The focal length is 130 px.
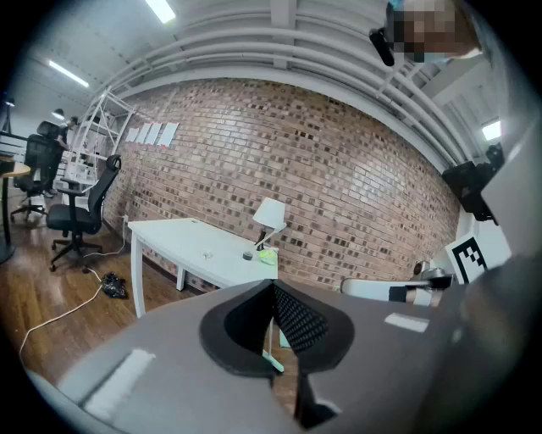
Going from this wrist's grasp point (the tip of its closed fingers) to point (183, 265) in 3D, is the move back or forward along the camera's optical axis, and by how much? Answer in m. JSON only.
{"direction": "forward", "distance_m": 0.335}

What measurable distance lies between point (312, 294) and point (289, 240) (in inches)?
37.83

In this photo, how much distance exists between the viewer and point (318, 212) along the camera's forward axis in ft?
3.310

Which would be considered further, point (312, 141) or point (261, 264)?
point (312, 141)

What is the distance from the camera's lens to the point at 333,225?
1.005 m

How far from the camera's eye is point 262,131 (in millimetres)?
1017

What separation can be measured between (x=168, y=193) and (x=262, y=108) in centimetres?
123.9

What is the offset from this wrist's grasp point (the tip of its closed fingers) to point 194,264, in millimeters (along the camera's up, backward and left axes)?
(-131, -320, 300)

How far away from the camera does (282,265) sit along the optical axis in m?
1.029

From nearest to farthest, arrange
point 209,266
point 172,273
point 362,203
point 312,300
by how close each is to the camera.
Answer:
point 312,300
point 209,266
point 362,203
point 172,273

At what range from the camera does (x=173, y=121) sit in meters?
1.052

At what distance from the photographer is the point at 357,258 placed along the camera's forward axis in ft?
3.279

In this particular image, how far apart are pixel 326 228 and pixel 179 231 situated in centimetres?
105.4

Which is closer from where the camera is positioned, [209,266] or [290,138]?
[209,266]

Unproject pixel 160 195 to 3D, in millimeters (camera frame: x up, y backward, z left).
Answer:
(212, -1066, 1134)

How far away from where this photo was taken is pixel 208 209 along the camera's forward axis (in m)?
1.046

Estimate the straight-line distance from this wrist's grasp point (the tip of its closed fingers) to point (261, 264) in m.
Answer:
0.585

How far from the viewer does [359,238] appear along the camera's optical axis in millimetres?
997

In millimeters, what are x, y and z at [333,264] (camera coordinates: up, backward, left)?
(-420, -1010, -545)

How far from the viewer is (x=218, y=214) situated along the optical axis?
3.420 feet

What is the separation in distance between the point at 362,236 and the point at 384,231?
272 mm

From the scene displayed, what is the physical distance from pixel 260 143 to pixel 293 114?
1.446 feet

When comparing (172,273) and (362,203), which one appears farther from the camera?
(172,273)

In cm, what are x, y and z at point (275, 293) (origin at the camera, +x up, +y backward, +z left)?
(-6.8, -10.1, -0.4)

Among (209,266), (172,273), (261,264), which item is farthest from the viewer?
(172,273)

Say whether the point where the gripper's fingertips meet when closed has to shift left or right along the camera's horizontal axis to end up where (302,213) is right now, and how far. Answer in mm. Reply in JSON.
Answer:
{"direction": "right", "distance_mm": 251}

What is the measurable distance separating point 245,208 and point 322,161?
30.31 inches
